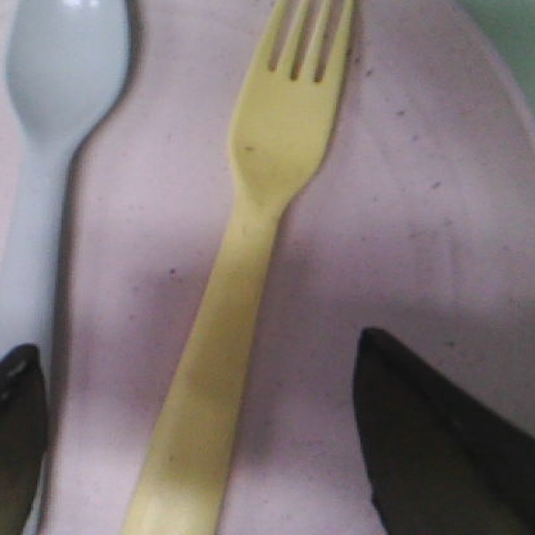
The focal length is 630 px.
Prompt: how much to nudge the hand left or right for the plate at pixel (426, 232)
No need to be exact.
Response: right by 6cm

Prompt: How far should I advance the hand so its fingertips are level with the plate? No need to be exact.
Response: about 5cm

